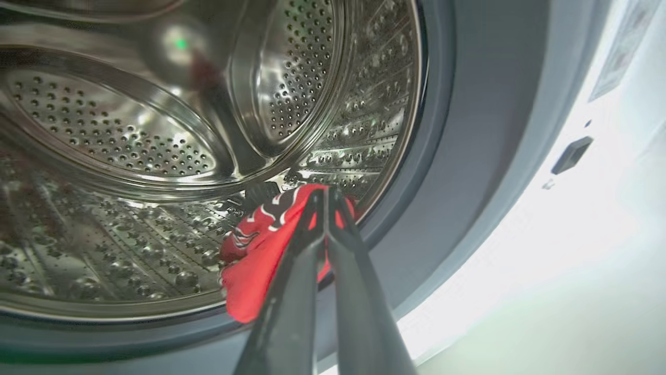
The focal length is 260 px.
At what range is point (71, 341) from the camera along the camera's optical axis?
154 millimetres

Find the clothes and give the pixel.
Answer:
(255, 249)

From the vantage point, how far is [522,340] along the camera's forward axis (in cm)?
49.8

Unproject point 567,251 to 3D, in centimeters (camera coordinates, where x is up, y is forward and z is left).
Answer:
(-18.4, 64.7, -62.0)

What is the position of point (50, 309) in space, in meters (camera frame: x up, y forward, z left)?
(-0.085, 0.158, 0.184)

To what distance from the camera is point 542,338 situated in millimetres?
500

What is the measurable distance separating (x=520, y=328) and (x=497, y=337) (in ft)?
0.189

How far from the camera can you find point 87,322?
0.556 ft

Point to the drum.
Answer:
(156,145)

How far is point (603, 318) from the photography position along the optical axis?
518 millimetres

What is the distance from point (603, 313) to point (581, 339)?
10.3 cm

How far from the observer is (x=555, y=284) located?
1.915 ft

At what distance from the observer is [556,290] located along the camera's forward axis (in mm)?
572

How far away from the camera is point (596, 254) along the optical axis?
639mm
